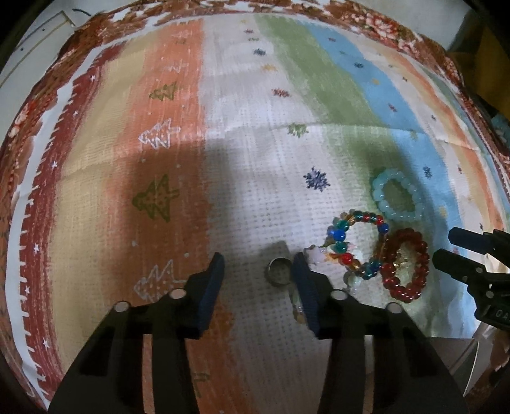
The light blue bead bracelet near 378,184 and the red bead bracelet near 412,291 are 11.4 cm apart.
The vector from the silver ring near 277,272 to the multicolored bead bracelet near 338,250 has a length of 4.7 cm.
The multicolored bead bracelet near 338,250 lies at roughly 13.2 cm from the camera.
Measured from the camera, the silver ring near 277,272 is 13.1 cm away.
